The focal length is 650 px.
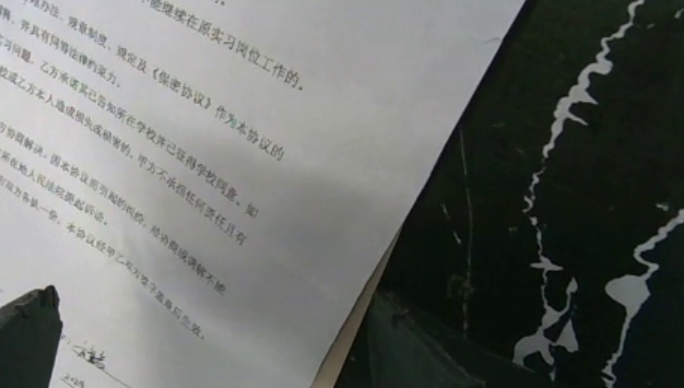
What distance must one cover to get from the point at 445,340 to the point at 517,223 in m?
0.037

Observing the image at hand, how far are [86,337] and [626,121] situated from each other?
0.165 m

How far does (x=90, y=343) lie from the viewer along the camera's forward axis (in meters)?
0.202

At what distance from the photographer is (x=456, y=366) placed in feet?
0.319

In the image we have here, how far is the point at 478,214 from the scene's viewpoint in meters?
0.139

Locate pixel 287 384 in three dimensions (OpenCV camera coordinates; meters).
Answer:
(-0.015, 0.051, 0.171)

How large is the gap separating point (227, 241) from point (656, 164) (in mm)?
95

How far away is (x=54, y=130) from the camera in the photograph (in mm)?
181

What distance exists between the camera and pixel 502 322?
0.470 feet

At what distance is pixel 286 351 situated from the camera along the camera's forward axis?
16.8 centimetres

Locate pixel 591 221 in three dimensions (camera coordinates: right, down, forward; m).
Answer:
(0.046, 0.005, 0.131)

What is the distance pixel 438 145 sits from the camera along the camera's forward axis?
0.136 meters

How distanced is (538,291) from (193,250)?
0.086 m

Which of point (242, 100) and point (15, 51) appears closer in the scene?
point (242, 100)

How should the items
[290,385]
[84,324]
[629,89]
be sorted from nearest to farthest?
[629,89], [290,385], [84,324]

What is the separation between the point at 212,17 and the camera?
0.489 ft

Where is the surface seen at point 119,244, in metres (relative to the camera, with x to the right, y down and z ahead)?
(-0.065, 0.015, 0.183)

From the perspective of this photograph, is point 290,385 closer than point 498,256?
No

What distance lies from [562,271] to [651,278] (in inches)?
0.59

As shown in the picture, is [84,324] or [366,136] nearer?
[366,136]

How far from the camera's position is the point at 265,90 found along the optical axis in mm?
149

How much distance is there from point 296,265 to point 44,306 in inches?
2.35

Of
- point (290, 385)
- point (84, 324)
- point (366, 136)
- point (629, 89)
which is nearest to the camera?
point (629, 89)
